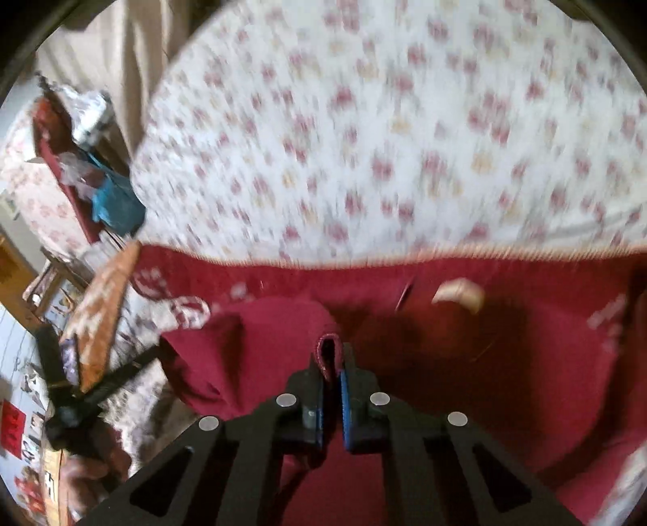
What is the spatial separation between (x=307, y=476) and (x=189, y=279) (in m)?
0.451

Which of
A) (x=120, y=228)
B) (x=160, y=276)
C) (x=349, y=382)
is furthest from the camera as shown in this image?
(x=120, y=228)

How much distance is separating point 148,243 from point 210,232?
8.67 inches

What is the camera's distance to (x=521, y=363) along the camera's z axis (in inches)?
5.67

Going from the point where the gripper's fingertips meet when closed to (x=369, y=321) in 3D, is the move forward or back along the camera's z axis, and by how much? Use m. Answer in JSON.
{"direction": "forward", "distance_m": 0.099}

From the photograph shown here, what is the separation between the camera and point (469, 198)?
23.1cm

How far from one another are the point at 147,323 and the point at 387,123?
538 mm

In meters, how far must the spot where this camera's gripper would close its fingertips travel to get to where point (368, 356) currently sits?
0.084

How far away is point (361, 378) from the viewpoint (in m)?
0.091

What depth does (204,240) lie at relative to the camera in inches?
19.07

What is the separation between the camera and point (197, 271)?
476 mm

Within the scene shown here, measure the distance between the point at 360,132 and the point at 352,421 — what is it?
30.2cm

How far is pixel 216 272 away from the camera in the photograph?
1.534 feet

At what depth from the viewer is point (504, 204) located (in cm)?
21.2

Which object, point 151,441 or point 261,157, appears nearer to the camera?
point 151,441

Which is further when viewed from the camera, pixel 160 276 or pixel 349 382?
pixel 160 276

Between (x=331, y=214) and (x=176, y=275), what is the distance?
0.366 m

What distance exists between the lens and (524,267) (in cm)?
21.7

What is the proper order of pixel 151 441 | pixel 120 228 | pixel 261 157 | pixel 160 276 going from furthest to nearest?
1. pixel 120 228
2. pixel 160 276
3. pixel 261 157
4. pixel 151 441

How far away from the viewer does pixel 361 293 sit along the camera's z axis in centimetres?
26.7

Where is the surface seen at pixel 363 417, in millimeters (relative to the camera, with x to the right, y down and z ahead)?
(13, 43, 73)

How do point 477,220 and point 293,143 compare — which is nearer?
point 477,220

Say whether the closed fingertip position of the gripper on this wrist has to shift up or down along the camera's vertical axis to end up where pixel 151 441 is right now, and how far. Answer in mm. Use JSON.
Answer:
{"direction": "down", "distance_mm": 171}

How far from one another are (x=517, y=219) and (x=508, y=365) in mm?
166

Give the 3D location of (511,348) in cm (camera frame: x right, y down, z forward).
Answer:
(15.2, 5.1, 15.7)

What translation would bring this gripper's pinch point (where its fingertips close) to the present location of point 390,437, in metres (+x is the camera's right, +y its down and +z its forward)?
(0.018, 0.007, -0.068)

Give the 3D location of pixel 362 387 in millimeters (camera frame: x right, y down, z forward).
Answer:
(14, 37, 86)
